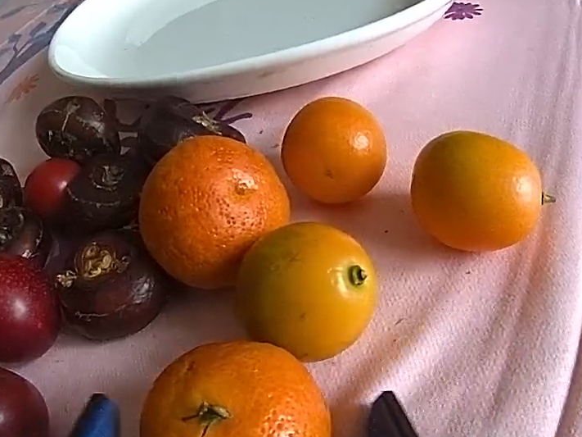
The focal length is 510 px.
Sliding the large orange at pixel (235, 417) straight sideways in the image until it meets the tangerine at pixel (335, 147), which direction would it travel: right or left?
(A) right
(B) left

(A)

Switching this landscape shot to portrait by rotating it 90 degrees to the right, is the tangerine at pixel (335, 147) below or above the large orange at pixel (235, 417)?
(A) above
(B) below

(B)

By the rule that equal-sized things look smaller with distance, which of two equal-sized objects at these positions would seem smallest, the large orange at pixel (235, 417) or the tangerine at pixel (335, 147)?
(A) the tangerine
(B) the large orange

(A)

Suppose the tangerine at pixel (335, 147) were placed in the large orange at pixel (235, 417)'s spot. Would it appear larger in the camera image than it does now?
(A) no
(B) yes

(B)

